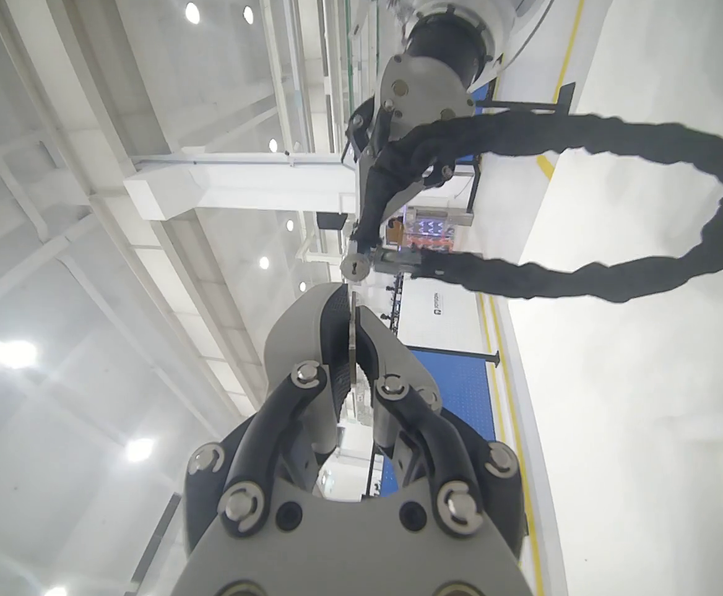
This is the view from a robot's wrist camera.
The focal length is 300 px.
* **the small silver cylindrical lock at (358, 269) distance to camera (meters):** 0.182
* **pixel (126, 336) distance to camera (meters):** 3.401
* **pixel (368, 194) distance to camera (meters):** 0.193
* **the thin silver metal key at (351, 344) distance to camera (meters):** 0.121
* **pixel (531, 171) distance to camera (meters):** 2.472
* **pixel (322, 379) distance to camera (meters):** 0.088
